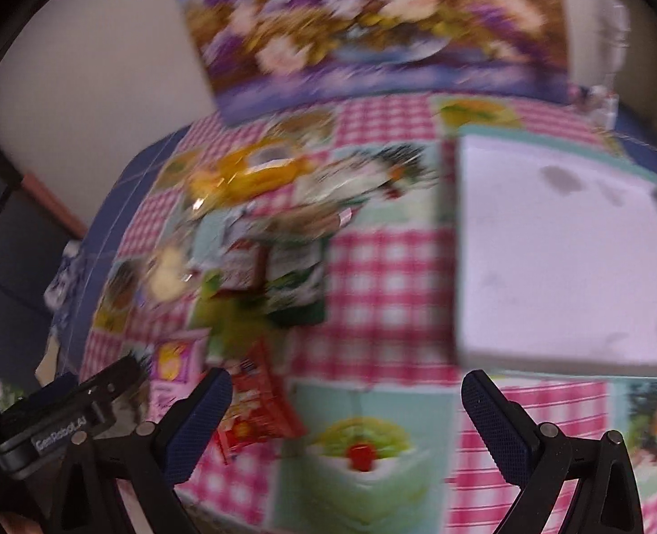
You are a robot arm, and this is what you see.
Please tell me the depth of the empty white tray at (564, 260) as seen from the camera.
Close to 0.160 meters.
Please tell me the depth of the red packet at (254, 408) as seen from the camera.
Close to 0.148 meters.
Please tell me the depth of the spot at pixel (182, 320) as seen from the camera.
Close to 0.250 meters.
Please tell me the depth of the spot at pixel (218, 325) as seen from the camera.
Close to 0.233 meters.
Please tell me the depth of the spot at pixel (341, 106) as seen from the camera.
Close to 0.356 meters.
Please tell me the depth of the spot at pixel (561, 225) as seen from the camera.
Close to 0.173 meters.
